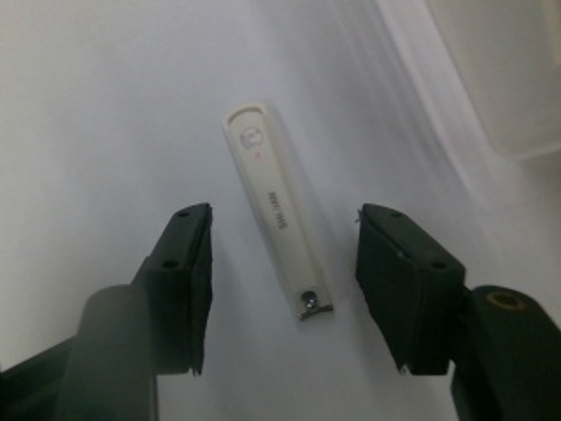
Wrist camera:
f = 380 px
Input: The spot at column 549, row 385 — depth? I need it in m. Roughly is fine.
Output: Looks like 0.05 m.
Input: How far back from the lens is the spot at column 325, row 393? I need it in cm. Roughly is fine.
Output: It's roughly 13 cm from the lens.
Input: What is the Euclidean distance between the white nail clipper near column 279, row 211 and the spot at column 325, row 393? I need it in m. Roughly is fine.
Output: The distance is about 0.06 m.
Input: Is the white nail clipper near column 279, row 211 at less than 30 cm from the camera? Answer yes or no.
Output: Yes.
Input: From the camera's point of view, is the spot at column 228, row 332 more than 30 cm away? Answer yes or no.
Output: No.
